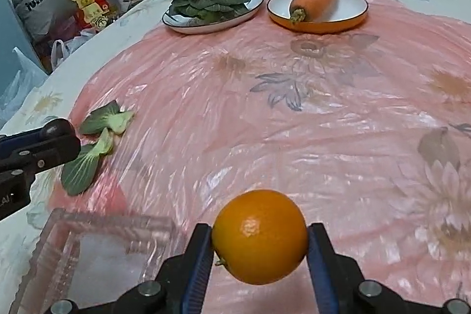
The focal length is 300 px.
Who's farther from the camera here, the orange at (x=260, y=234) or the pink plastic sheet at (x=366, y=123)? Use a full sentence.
Between the orange at (x=260, y=234) and the pink plastic sheet at (x=366, y=123), the greater distance from the camera belongs to the pink plastic sheet.
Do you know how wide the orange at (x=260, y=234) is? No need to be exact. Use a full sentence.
The span of the orange at (x=260, y=234) from edge to edge is 3 cm.
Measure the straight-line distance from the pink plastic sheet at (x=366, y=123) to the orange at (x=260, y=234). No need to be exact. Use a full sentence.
The segment joining the pink plastic sheet at (x=366, y=123) and the orange at (x=260, y=234) has a length of 22 cm.
